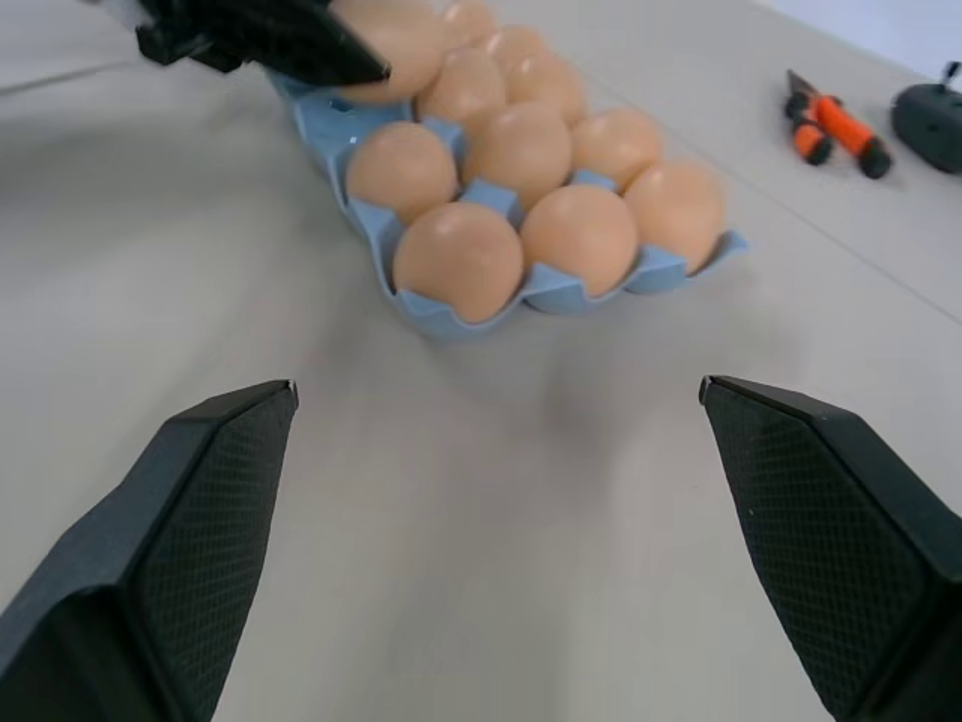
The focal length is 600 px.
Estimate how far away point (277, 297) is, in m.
0.214
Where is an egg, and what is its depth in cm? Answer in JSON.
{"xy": [459, 256], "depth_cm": 18.1}
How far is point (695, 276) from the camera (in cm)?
23.4
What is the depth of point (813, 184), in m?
0.349
